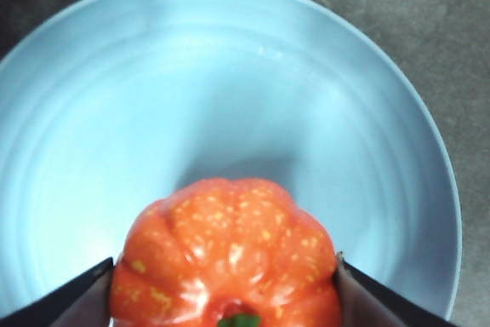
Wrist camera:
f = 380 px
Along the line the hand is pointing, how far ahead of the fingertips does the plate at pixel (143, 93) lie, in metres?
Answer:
0.059
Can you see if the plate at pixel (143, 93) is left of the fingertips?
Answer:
yes
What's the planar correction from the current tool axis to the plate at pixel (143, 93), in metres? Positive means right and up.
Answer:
-0.036, 0.053
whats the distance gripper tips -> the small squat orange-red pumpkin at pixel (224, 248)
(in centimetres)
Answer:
3.1
